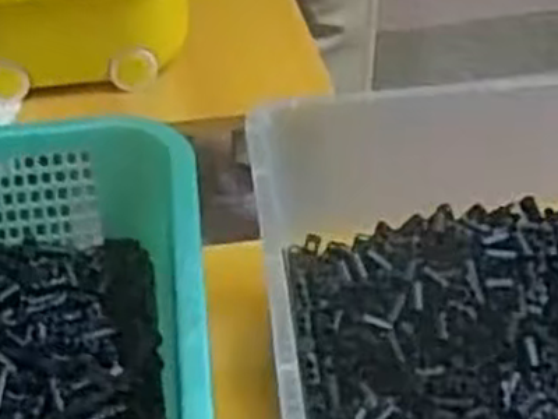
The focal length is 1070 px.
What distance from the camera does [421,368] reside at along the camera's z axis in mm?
575

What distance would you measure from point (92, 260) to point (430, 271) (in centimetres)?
23.0

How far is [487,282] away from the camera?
2.019ft

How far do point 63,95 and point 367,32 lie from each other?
528 millimetres

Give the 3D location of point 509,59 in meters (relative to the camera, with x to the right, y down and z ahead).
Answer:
(0.421, -0.273, 2.041)

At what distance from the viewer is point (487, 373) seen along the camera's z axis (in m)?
0.569

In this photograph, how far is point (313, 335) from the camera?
1.933ft

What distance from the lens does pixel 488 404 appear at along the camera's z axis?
54.5 centimetres

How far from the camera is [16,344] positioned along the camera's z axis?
1.963 feet

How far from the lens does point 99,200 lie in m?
0.728

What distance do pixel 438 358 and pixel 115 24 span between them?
47.2 cm

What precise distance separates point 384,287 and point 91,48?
0.419 meters

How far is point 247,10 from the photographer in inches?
40.37

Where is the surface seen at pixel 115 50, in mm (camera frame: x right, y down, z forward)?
(-142, -137, 933)

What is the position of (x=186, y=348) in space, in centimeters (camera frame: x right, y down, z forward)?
(-4.6, 6.8, 52.2)

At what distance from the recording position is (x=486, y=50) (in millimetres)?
2070
